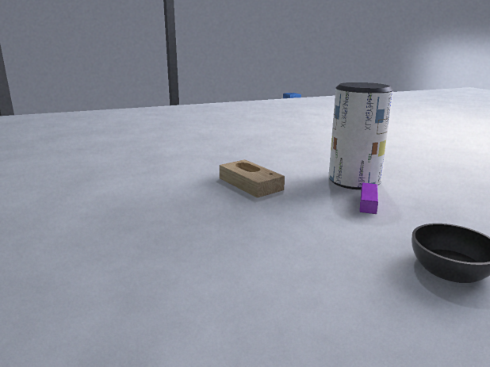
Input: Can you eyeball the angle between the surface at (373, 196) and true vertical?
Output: 89°
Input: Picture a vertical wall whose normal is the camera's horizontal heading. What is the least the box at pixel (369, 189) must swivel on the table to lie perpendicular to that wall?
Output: 17°
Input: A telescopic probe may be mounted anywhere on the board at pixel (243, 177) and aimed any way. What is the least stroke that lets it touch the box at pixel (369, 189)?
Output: 8.9cm
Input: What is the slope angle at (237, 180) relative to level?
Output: 90°
